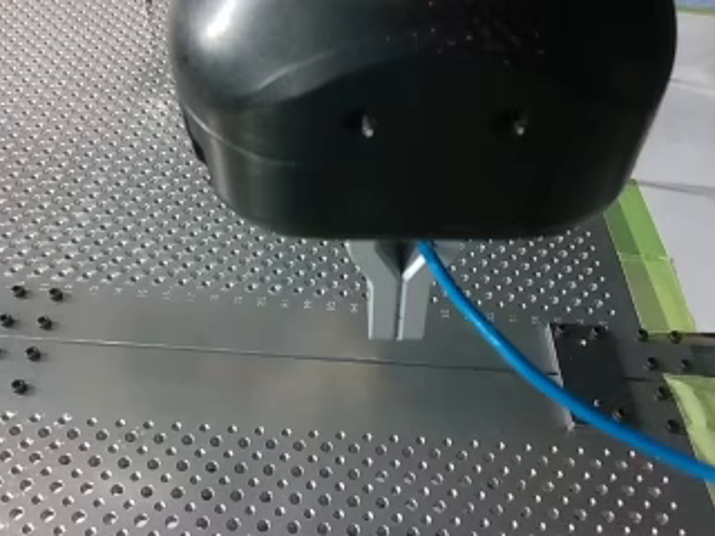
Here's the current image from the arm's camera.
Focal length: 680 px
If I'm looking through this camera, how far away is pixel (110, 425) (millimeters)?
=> Somewhere near 484 mm.
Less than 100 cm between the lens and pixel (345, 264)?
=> yes
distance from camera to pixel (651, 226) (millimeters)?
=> Roughly 697 mm.
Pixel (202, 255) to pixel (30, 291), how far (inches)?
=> About 5.6 in apart.
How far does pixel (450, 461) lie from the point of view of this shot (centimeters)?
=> Close to 49.2 cm.
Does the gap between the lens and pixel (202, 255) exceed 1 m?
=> no
